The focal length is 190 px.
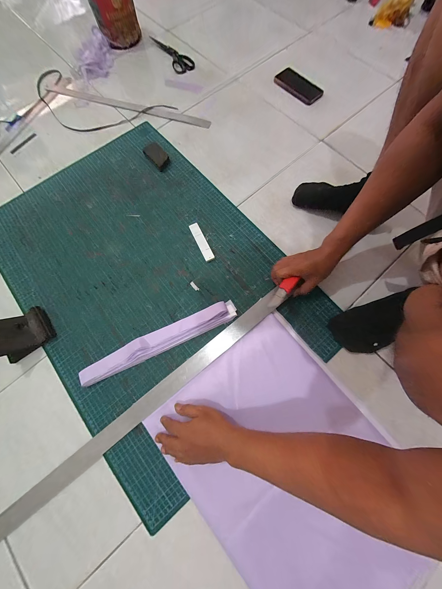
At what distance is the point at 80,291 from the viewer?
1.613ft

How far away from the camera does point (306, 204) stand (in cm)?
53.1

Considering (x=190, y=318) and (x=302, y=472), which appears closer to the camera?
(x=302, y=472)

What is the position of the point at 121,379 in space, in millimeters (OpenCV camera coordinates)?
(-224, 190, 438)

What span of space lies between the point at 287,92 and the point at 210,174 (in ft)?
1.661

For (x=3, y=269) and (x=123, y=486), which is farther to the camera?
(x=3, y=269)

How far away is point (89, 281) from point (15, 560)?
1.767 feet

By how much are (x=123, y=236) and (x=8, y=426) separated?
0.493 meters

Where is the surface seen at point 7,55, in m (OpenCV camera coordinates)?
(-0.879, -0.989, 0.806)

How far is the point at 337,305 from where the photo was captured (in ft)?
1.573

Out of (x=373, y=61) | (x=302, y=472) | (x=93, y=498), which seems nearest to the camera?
(x=302, y=472)

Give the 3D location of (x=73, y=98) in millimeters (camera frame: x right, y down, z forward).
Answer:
(-507, -675, 671)

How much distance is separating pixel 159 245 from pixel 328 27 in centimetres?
119.5

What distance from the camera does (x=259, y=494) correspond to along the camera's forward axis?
0.381 m

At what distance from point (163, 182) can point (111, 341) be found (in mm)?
468

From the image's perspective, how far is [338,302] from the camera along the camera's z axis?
48.3 cm

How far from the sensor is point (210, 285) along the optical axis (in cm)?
49.3

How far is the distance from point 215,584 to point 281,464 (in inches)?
16.77

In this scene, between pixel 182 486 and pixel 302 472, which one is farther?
pixel 182 486

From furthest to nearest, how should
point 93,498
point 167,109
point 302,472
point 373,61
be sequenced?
point 373,61 > point 167,109 > point 93,498 > point 302,472

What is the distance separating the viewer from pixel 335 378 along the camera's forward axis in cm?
42.7

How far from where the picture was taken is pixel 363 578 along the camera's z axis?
1.109 feet

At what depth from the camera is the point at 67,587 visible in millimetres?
346
